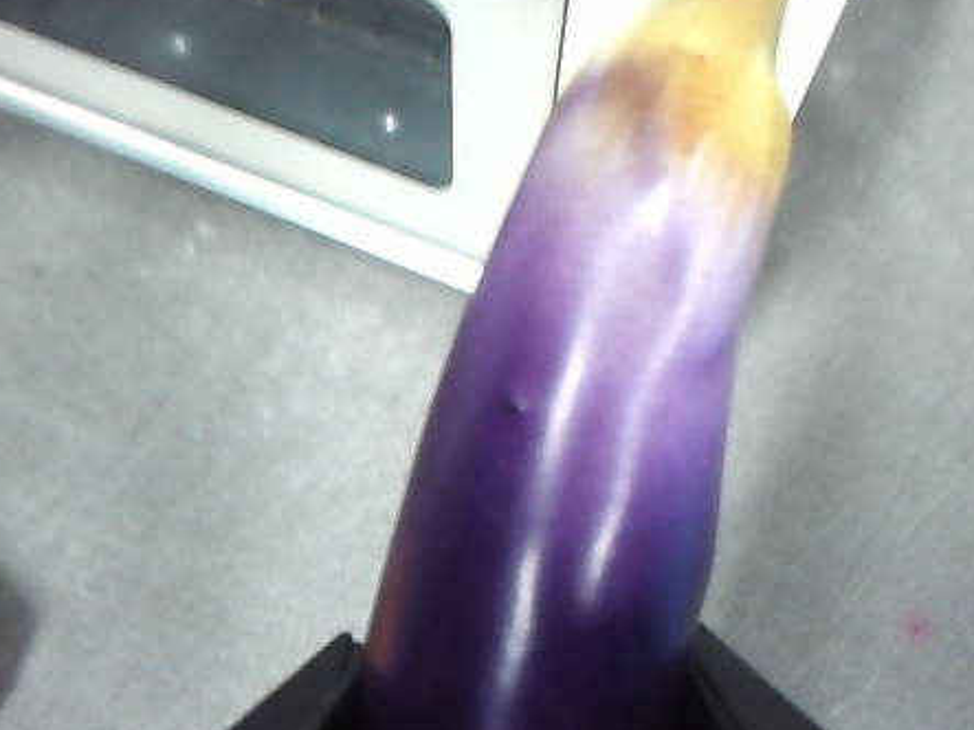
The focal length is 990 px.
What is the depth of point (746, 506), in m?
0.39
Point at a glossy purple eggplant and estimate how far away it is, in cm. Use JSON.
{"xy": [561, 559], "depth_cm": 8.8}
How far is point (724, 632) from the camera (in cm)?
36.8
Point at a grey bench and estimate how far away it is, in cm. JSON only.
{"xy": [117, 337], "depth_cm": 40.3}
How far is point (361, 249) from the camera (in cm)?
40.6
